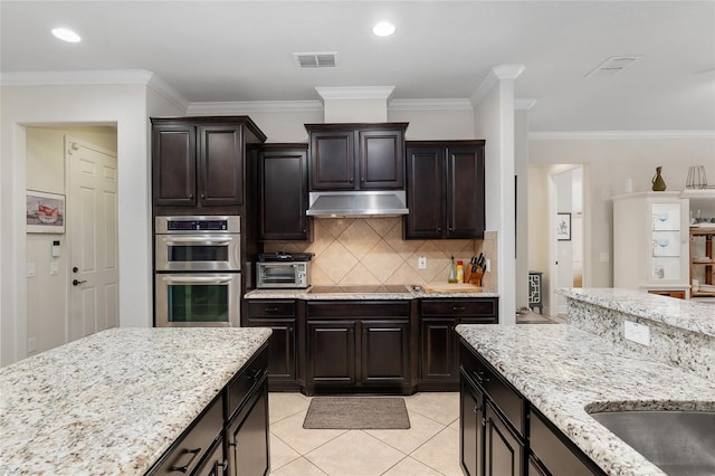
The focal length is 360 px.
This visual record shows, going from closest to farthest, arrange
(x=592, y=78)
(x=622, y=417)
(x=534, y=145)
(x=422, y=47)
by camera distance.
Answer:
(x=622, y=417) → (x=422, y=47) → (x=592, y=78) → (x=534, y=145)

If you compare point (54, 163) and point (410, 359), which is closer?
point (410, 359)

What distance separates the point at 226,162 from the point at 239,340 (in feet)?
6.45

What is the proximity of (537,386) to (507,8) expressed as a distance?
228 centimetres

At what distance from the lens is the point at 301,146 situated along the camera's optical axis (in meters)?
3.48

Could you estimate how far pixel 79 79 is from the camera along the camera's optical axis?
317 centimetres

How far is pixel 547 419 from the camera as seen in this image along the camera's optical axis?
42.9 inches

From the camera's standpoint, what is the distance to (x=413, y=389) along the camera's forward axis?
3.22 metres

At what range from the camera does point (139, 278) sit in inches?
125

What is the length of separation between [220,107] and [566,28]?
3.29 m

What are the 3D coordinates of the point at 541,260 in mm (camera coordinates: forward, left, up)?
(6414, -3270, -407)

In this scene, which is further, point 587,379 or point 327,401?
point 327,401

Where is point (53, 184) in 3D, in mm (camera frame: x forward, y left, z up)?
(3713, 3136, 547)

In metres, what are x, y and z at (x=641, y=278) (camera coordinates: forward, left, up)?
(4.57, -3.61, -0.52)

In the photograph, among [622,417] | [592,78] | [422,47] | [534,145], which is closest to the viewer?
[622,417]

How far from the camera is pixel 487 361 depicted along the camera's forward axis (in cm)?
155

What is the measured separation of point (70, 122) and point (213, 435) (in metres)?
3.33

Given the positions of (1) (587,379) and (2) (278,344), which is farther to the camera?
(2) (278,344)

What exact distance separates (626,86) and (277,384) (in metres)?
4.42

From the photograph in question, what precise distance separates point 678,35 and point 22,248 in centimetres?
568

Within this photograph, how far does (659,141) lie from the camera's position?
5.20 metres

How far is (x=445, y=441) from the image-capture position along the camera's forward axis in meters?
2.49

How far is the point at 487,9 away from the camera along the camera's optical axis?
90.9 inches
